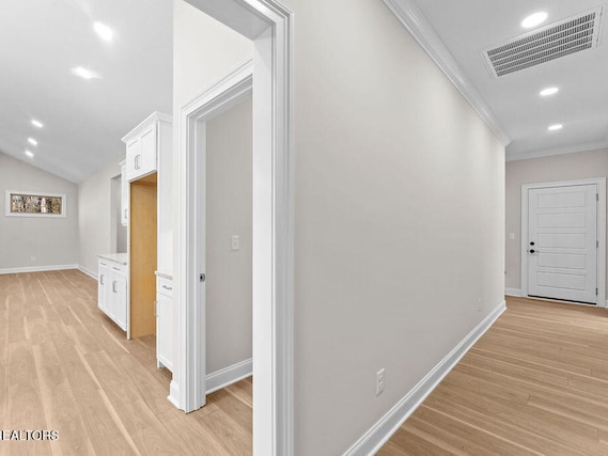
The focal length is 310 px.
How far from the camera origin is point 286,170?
3.88 ft

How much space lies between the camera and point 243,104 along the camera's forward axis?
2.48m

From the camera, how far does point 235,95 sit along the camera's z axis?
176cm

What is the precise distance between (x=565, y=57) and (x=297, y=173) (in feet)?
9.11

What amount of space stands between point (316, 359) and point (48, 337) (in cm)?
360

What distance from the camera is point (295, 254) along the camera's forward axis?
1.24 meters

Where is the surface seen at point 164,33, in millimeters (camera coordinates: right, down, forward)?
(-1297, -1802, 2831)

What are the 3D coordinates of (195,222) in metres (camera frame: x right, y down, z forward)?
(-0.71, -0.04, 2.00)

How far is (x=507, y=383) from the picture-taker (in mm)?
2421

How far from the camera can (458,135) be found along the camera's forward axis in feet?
9.29

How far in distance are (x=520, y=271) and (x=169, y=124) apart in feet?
19.9

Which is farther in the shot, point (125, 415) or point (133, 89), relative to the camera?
point (133, 89)

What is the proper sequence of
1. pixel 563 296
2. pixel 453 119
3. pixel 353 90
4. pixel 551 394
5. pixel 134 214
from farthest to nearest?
pixel 563 296, pixel 134 214, pixel 453 119, pixel 551 394, pixel 353 90

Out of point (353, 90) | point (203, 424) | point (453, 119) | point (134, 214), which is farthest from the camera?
point (134, 214)

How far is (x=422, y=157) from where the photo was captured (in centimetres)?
220

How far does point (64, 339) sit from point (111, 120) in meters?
3.30

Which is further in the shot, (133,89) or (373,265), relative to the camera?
(133,89)

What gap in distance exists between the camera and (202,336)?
81.4 inches

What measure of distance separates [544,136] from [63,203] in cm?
1161

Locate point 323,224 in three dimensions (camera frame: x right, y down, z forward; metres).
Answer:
(0.09, -0.01, 1.37)

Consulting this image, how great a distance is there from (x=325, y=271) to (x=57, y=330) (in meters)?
3.90

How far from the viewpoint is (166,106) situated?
4130mm
